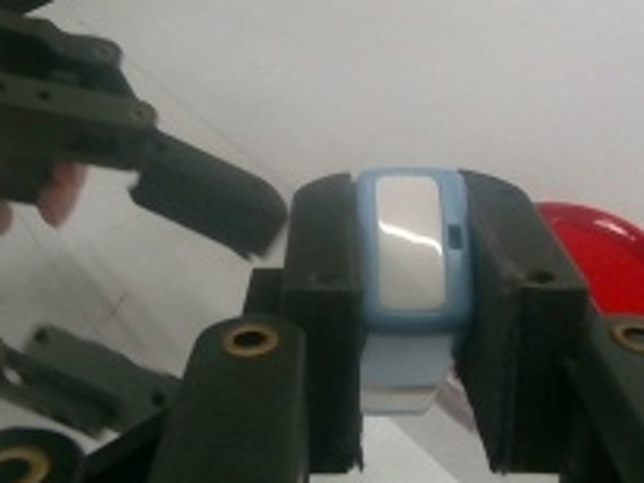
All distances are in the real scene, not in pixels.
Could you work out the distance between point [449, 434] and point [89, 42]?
Around 5.8 in.
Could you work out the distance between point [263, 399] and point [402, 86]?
Around 10.6 in.
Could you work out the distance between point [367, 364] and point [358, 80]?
Around 9.9 in.
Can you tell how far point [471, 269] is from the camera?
The camera is 3.4 in from point [471, 269].
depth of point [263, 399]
I'd say 2.4 in.
